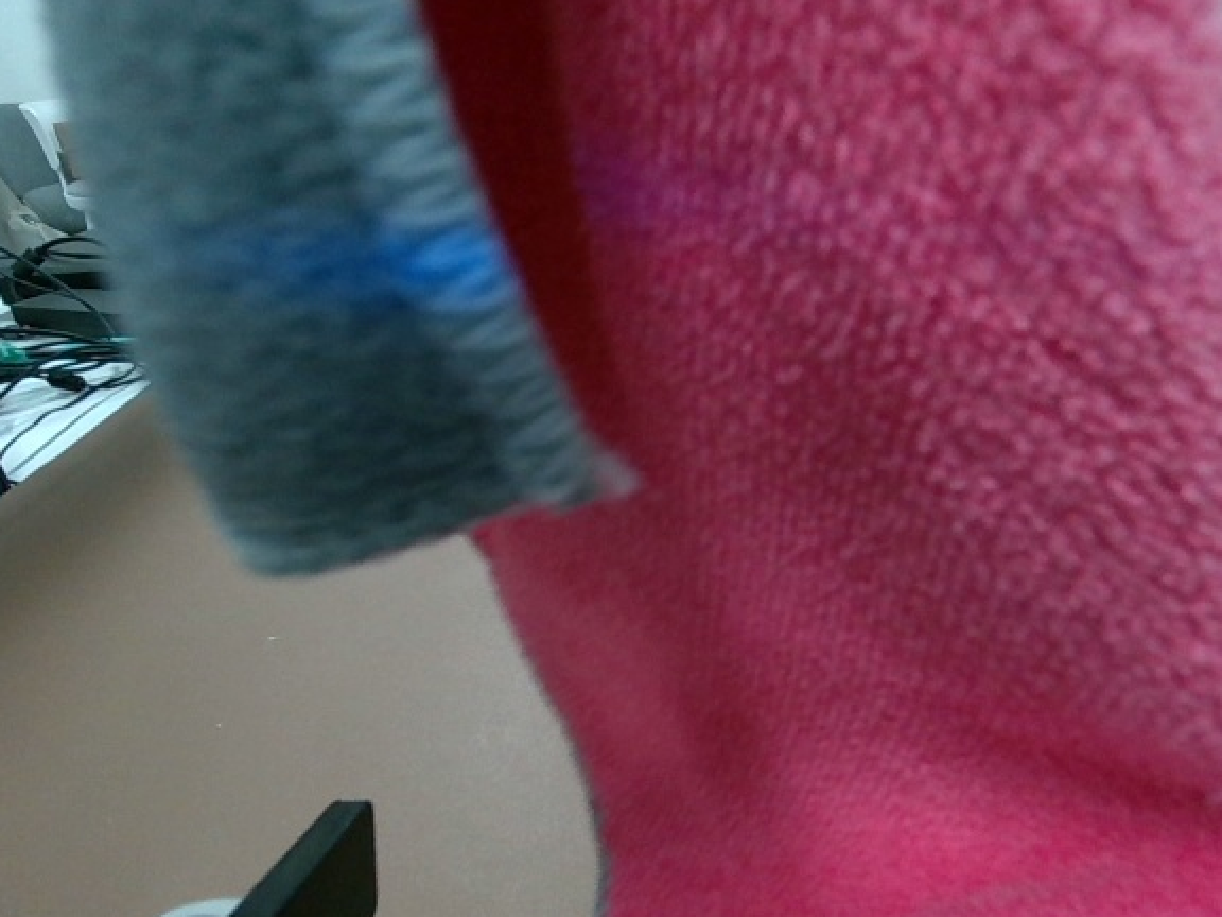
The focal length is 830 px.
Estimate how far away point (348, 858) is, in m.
0.138
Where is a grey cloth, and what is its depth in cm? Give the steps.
Location: (338, 342)
Edge pixels: (129, 322), (473, 183)
Size in pixels = √((473 − 129)² + (322 − 183)²) = 371 px
Real size ≈ 3.2 cm
Depth = focal length × real size / size in pixels = 830 × 3.2 / 371 = 7.2 cm
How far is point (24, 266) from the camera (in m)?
1.075
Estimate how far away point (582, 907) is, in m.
0.320
